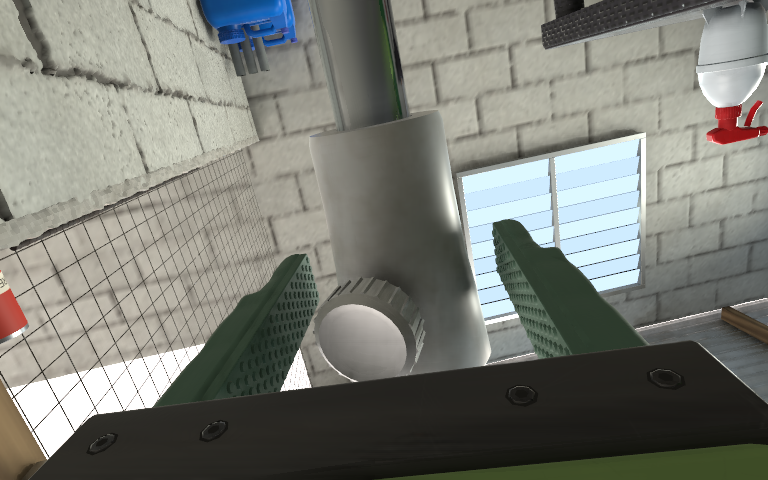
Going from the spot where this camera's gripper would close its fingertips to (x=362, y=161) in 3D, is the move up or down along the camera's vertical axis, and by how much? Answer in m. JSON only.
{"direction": "up", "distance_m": 0.035}

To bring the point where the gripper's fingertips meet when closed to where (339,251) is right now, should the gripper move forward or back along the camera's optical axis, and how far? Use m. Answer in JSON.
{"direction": "back", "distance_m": 0.033}

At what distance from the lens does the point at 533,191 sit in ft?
7.99

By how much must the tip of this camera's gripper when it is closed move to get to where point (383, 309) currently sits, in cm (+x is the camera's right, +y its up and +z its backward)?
(-0.8, -1.0, 6.5)

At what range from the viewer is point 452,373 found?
7.2 cm

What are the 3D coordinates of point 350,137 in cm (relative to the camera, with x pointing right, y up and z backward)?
(-1.0, 3.2, -13.1)

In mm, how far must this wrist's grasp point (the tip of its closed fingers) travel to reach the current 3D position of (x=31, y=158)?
670

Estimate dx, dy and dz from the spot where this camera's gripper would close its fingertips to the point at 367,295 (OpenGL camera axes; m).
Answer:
(-0.013, -0.006, 0.063)

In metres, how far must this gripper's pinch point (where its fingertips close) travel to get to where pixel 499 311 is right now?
2.61

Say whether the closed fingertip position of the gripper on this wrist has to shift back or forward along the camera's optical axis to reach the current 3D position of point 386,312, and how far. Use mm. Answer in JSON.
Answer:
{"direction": "back", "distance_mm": 65}

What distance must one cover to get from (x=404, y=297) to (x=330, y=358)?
3.1 centimetres

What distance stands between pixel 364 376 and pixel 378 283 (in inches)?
1.17

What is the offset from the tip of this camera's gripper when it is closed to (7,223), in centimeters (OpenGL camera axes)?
(-48.4, 3.1, -34.8)

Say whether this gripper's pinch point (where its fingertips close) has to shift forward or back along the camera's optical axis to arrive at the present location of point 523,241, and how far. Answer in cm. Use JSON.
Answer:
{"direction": "back", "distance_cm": 3.7}

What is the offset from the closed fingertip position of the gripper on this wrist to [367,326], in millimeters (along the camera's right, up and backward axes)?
(-13, -16, 60)

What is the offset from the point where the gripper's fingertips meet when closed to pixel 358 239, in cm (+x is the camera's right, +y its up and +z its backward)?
(-1.7, 1.0, 4.2)

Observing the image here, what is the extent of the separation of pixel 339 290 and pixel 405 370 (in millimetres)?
31

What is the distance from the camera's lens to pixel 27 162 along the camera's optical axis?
23.30 inches

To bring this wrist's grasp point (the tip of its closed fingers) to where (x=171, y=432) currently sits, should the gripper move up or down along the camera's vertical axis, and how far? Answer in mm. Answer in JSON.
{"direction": "down", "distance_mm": 23}

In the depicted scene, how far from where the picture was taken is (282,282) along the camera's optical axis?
0.16m
